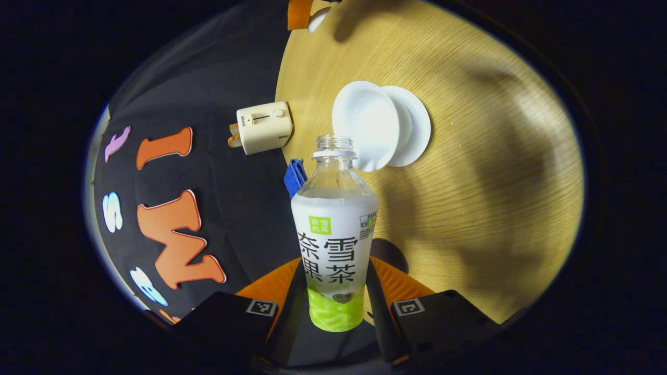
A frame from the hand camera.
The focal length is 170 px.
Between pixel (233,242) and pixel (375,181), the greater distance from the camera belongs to pixel (233,242).
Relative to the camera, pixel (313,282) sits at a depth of 9.8 cm.
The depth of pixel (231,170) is 51.6 cm.
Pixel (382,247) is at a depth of 22.3 cm.
